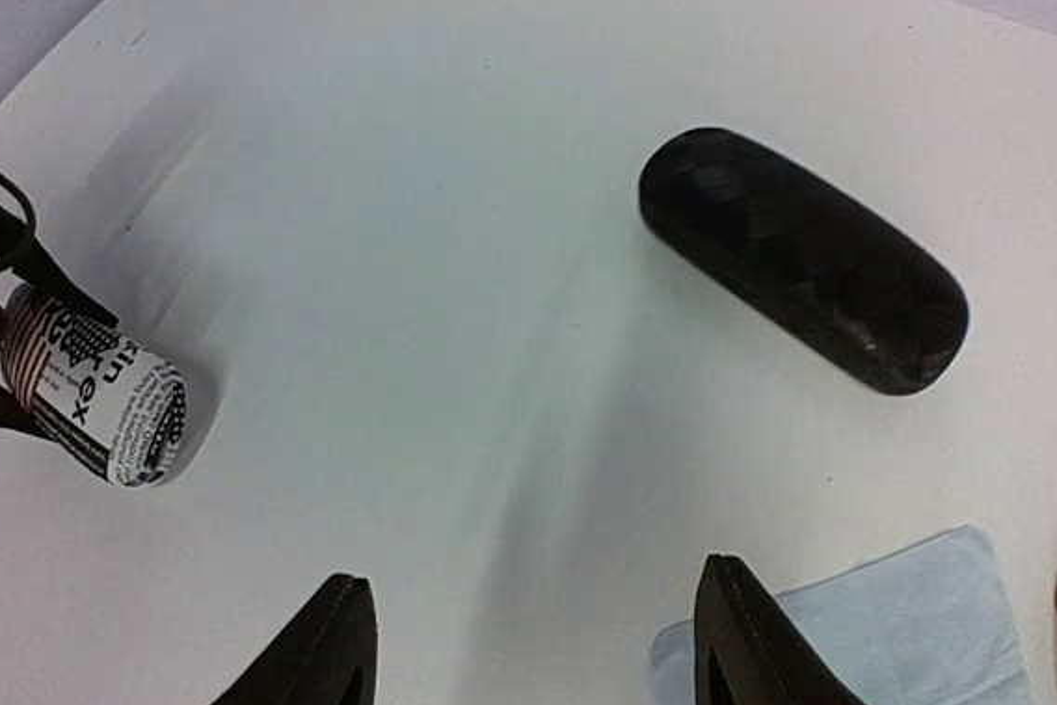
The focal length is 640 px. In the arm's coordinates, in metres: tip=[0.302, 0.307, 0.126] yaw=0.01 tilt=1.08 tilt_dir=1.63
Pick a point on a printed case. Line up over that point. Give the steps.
Printed case: pixel (105, 395)
Where the gripper would land: (563, 642)
Gap right in the picture: about -0.184 m
Gap up in the picture: about 0.084 m
Picture right, in the arm's axes = (cos(yaw), sin(yaw)) = (cos(0.01), sin(0.01)) = (1.000, 0.010)
Picture up, in the arm's axes = (-sin(yaw), cos(yaw)) = (-0.010, 1.000)
Move = gap right * picture right + gap up * picture up = -0.184 * (1.000, 0.010) + 0.084 * (-0.010, 1.000) = (-0.185, 0.082) m
New position = tip + move = (0.302, 0.307) + (-0.185, 0.082) = (0.117, 0.389) m
Distance to move = sqrt((-0.185)^2 + 0.082^2) = 0.202 m
Lined up before the move (within 0.02 m)? 0.202 >= 0.02, so no
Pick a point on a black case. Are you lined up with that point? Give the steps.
Black case: pixel (802, 257)
Where the gripper would land: (563, 642)
Gap right in the picture: about 0.105 m
Gap up in the picture: about 0.132 m
Picture right, in the arm's axes = (cos(yaw), sin(yaw)) = (cos(0.01), sin(0.01)) = (1.000, 0.010)
Picture up, in the arm's axes = (-sin(yaw), cos(yaw)) = (-0.010, 1.000)
Move = gap right * picture right + gap up * picture up = 0.105 * (1.000, 0.010) + 0.132 * (-0.010, 1.000) = (0.104, 0.133) m
New position = tip + move = (0.302, 0.307) + (0.104, 0.133) = (0.406, 0.440) m
Distance to move = sqrt(0.104^2 + 0.133^2) = 0.169 m
Lined up (within 0.02 m)? 0.169 >= 0.02, so no
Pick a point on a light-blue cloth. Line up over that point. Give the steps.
Light-blue cloth: pixel (890, 637)
Where the gripper would land: (563, 642)
Gap right in the picture: about 0.120 m
Gap up in the picture: about -0.015 m
Picture right, in the arm's axes = (cos(yaw), sin(yaw)) = (cos(0.01), sin(0.01)) = (1.000, 0.010)
Picture up, in the arm's axes = (-sin(yaw), cos(yaw)) = (-0.010, 1.000)
Move = gap right * picture right + gap up * picture up = 0.120 * (1.000, 0.010) + (-0.015) * (-0.010, 1.000) = (0.120, -0.014) m
New position = tip + move = (0.302, 0.307) + (0.120, -0.014) = (0.422, 0.293) m
Distance to move = sqrt(0.120^2 + (-0.014)^2) = 0.121 m
Lined up before the move (within 0.02 m)? 0.121 >= 0.02, so no
